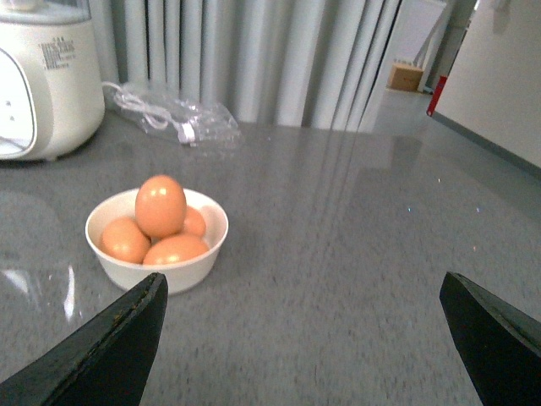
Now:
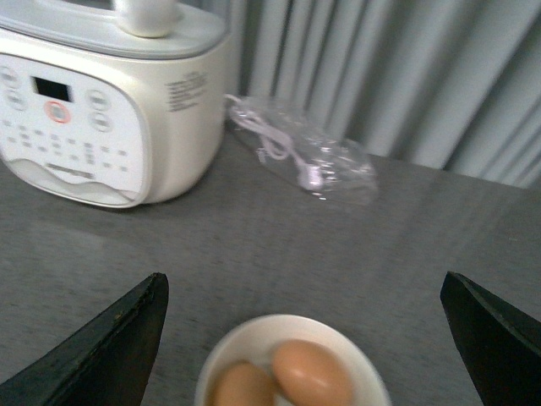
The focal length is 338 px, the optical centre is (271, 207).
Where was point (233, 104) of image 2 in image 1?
[116, 91]
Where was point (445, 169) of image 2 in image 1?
[303, 125]
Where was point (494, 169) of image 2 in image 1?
[336, 121]
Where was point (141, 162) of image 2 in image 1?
[27, 110]
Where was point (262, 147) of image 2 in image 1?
[146, 121]
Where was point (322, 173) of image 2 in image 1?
[194, 126]
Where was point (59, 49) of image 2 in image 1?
out of view
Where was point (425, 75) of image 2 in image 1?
[266, 51]
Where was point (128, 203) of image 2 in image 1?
[21, 151]
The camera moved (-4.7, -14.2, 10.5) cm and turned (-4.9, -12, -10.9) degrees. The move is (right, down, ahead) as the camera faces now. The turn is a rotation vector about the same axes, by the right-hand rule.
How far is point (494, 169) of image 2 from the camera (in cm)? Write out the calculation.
Match in image 1: (336, 121)
Lens distortion: small
Corrected for the turn = (336, 121) rotated by (4.9, 12, 10.9) degrees = (436, 105)
Parallax in y = 105 - 169 = -64 px
Pixels from centre = 105 - 207 = -102 px
Depth = (focal length × move down - pixels from centre × move ahead) / parallax = (338 × (-14.2) - (-102) × 10.5) / (-64) = (-4799.6 - (-1071)) / (-64) = -3728.6 / (-64) = 58.3 cm
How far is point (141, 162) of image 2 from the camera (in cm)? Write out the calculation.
Match in image 1: (27, 110)
Lens distortion: small
Corrected for the turn = (27, 110) rotated by (4.9, 12, 10.9) degrees = (138, 56)
Parallax in y = 56 - 162 = -106 px
Pixels from centre = 56 - 207 = -151 px
Depth = (focal length × move down - pixels from centre × move ahead) / parallax = (338 × (-14.2) - (-151) × 10.5) / (-106) = (-4799.6 - (-1585.5)) / (-106) = -3214.1 / (-106) = 30.3 cm
